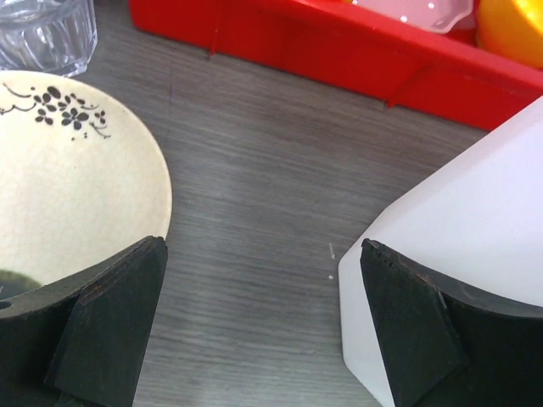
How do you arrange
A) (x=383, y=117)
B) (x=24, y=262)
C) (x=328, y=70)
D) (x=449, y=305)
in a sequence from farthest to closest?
(x=383, y=117)
(x=328, y=70)
(x=24, y=262)
(x=449, y=305)

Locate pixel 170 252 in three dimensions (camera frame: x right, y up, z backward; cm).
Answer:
(-6.0, -2.8, -19.7)

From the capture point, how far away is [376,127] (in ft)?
0.896

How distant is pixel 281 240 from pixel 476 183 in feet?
0.425

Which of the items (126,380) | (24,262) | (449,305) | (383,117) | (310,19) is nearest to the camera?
(449,305)

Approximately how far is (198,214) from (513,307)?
16.9 cm

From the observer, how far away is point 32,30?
17.9cm

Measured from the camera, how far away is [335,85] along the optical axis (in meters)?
0.267

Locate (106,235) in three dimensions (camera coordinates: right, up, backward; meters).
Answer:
(-0.091, -0.016, -0.182)

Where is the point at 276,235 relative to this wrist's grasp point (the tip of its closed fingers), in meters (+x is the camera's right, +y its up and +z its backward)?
(0.006, -0.001, -0.070)

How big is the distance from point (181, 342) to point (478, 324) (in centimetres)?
15.7

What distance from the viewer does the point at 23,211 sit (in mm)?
176

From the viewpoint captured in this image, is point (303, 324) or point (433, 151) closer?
point (303, 324)

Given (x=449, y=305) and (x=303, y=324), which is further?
(x=303, y=324)

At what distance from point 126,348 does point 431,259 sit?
11.1 cm

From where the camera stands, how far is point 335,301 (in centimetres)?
21.7

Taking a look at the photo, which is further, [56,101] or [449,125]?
[449,125]

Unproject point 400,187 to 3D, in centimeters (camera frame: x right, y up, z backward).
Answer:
(10.1, 1.4, -26.1)

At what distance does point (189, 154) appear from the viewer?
0.219m

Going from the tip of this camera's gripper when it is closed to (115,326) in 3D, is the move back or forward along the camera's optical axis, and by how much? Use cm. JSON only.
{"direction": "back", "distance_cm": 5.0}

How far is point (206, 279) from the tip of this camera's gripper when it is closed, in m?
0.066

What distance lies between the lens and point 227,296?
0.199 metres

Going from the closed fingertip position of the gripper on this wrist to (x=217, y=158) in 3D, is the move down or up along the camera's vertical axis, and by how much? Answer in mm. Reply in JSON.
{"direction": "up", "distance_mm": 50}

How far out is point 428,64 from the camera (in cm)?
22.4

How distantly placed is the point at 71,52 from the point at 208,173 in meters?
0.111

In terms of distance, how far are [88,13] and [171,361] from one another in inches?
8.35

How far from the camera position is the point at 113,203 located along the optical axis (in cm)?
18.8
